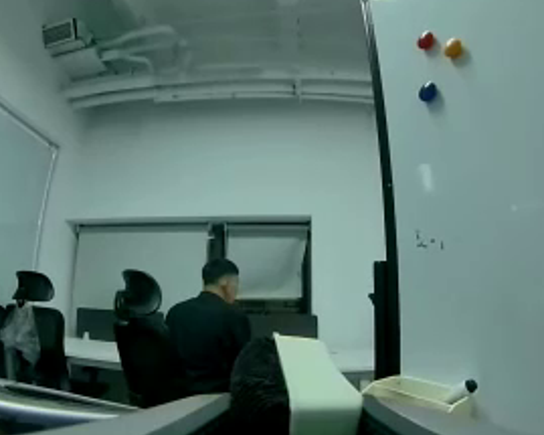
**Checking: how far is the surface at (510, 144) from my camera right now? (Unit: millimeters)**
283 mm

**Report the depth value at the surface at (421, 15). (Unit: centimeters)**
42.9 cm

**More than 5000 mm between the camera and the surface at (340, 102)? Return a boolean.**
False

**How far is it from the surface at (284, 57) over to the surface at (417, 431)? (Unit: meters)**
3.035 m

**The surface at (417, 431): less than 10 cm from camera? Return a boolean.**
True

